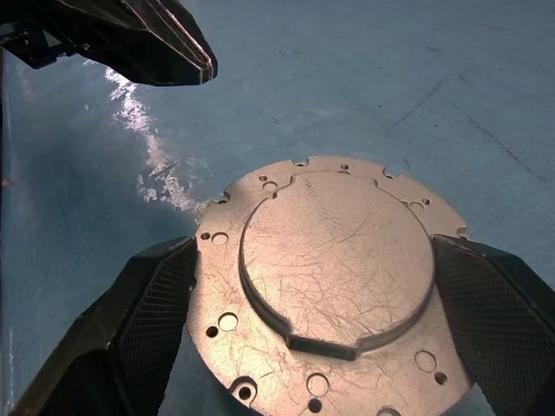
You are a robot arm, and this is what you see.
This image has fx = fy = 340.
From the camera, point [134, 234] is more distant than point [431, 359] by 0.08 m.
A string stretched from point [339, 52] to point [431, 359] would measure 0.24 m.
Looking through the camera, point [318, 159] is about 0.12 m away.
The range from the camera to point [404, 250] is 0.09 m.
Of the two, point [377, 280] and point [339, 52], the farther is point [339, 52].
